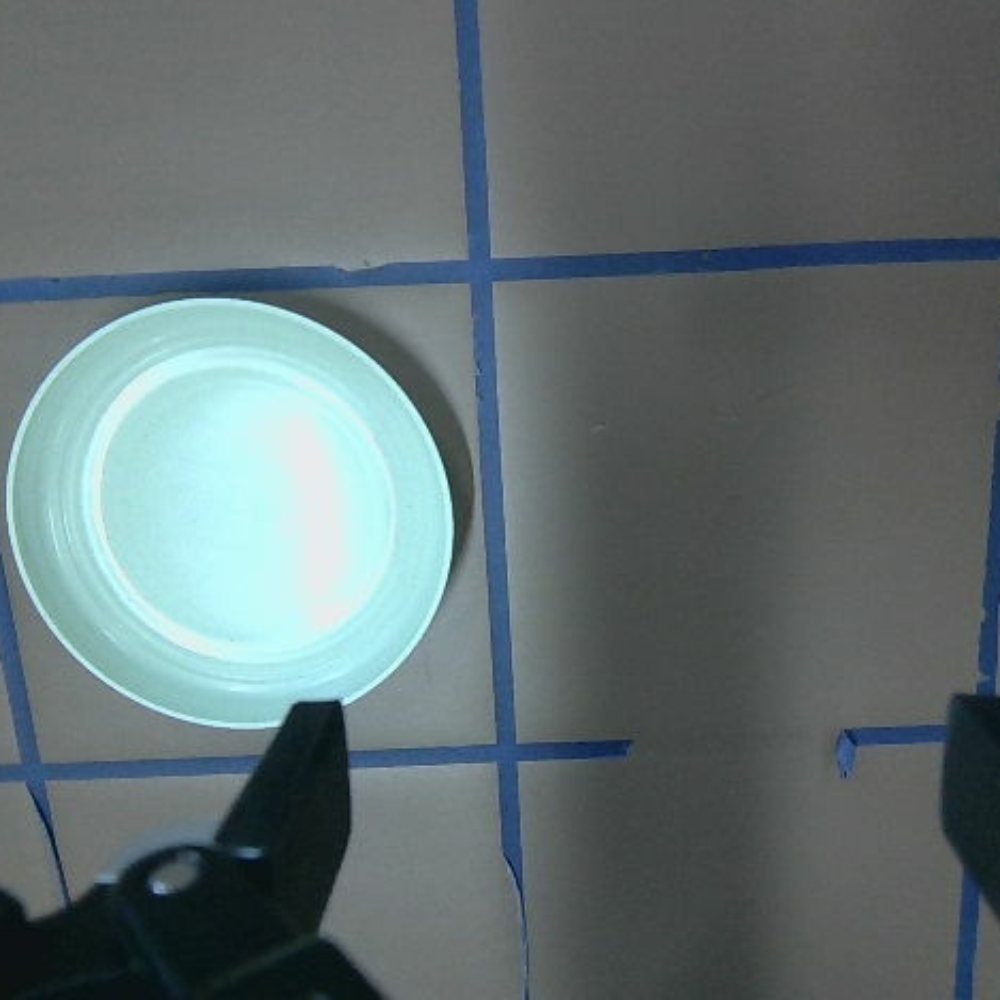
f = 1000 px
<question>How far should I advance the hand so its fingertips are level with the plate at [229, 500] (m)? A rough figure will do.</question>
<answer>0.30 m</answer>
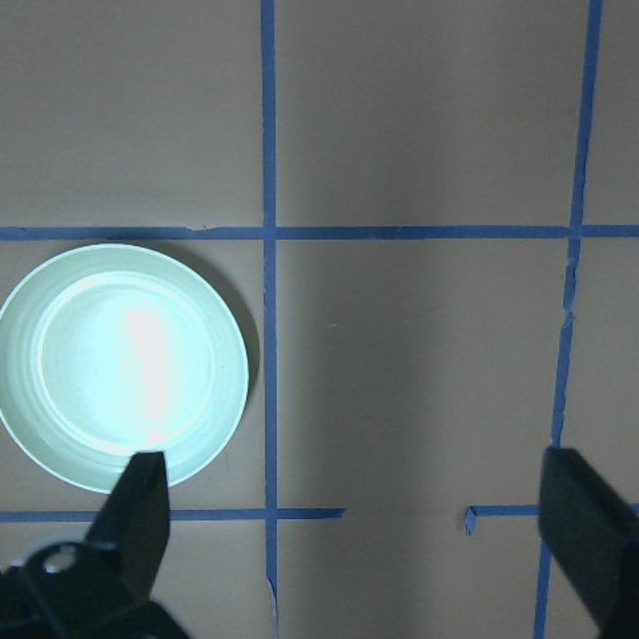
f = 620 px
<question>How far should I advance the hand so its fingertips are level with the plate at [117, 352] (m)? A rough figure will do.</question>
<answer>0.33 m</answer>
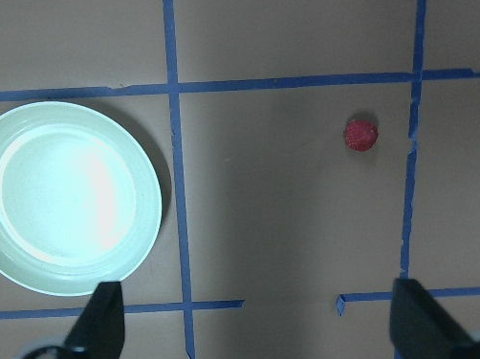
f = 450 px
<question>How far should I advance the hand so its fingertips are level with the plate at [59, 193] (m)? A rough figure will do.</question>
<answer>0.30 m</answer>
